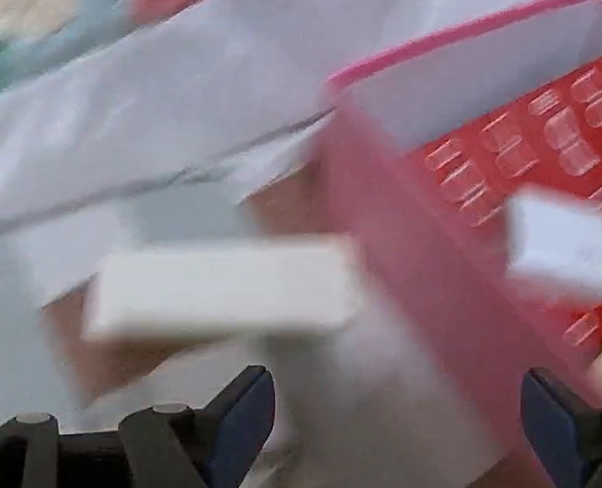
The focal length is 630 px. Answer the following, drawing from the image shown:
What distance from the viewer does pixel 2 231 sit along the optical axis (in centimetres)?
34.8

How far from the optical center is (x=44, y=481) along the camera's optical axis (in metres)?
0.079

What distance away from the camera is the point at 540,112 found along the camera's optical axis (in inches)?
13.10

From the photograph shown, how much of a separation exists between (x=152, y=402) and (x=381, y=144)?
171mm

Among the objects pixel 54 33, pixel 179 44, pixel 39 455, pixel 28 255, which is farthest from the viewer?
pixel 28 255

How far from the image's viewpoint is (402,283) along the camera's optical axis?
294 mm

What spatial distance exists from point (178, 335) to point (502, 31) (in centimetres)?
23.3

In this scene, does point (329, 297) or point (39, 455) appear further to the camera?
point (329, 297)

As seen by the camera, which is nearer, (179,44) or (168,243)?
(179,44)

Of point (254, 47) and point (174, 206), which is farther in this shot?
point (174, 206)

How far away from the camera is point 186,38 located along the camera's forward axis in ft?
1.023

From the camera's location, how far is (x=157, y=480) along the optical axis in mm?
81

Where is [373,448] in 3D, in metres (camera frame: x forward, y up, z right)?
(0.288, -0.098, 0.033)

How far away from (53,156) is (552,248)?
0.262 metres

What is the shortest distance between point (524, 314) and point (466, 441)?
0.349 ft

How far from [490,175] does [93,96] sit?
216 millimetres

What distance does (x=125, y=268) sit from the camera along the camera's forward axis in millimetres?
330

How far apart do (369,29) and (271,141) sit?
0.299 ft

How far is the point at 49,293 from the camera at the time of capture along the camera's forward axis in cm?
34.0

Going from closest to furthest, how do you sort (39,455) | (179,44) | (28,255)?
(39,455) → (179,44) → (28,255)

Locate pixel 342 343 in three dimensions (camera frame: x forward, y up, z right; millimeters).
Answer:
(319, -51, 21)

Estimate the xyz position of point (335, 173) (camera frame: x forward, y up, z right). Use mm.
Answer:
(307, 35, 17)

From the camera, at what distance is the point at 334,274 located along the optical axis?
1.055ft
